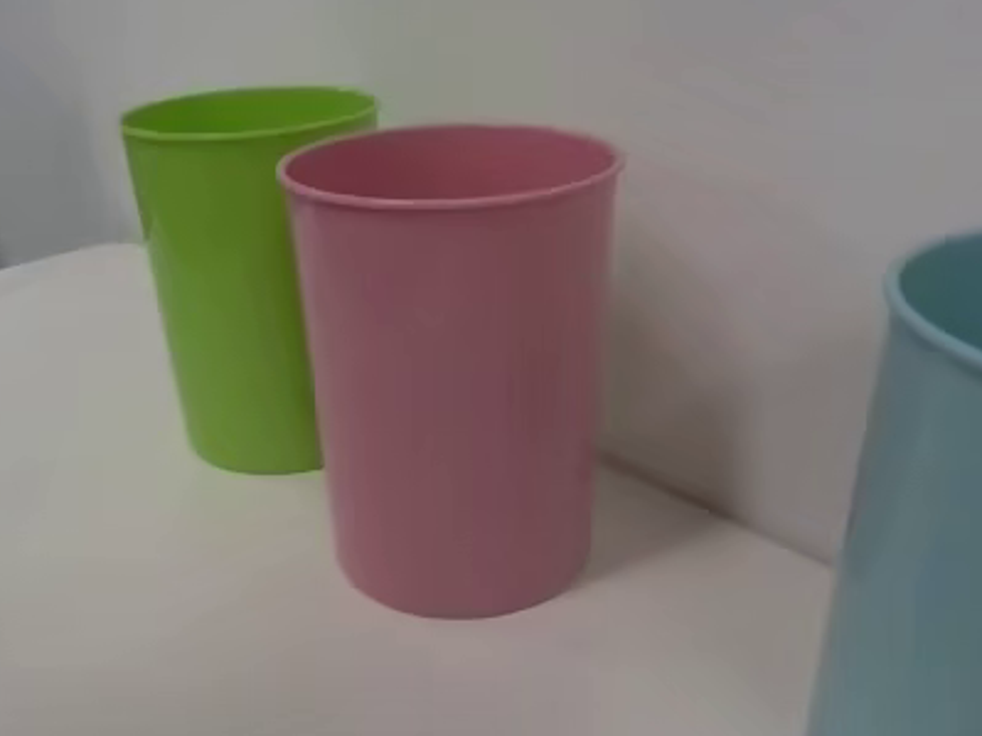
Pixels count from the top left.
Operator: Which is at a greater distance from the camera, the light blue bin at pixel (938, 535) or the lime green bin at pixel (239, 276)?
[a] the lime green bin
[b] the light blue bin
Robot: a
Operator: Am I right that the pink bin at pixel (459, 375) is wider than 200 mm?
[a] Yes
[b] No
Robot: b
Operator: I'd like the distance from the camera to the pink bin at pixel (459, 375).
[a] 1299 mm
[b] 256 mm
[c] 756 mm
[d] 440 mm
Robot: d
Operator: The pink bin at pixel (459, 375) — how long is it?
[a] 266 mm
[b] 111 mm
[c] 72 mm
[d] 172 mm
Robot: a
